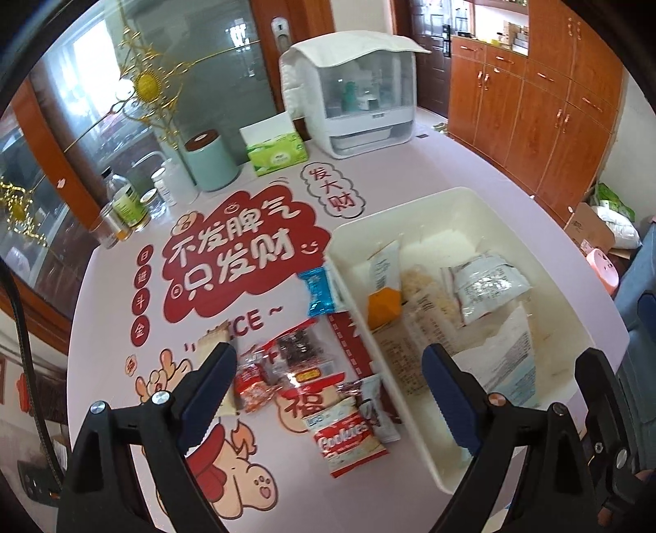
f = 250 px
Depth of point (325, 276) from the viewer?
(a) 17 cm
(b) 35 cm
b
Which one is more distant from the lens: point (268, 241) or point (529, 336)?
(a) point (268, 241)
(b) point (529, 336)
a
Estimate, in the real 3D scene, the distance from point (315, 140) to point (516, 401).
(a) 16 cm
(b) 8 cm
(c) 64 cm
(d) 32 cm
c
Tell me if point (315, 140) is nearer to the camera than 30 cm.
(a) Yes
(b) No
b
